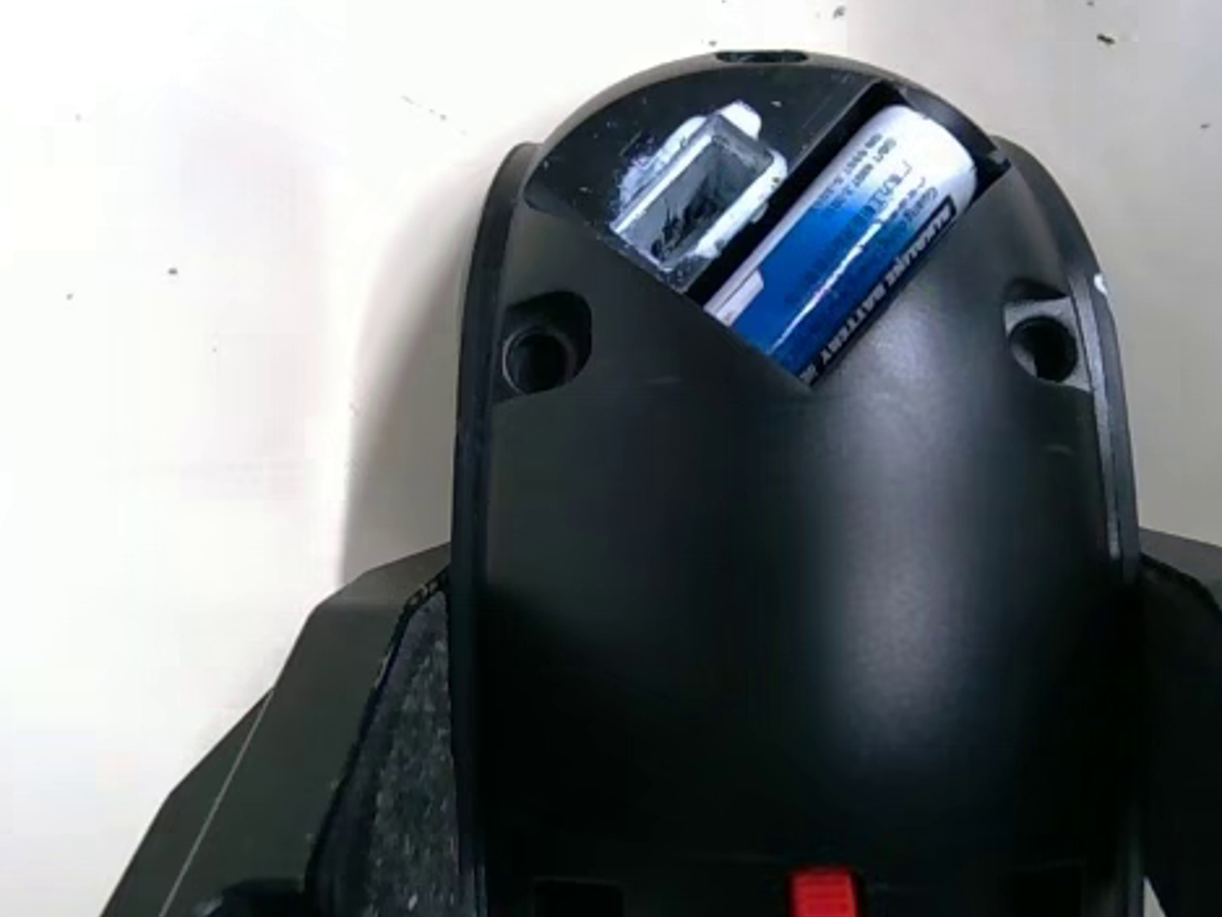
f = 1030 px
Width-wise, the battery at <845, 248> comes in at 0.012m.
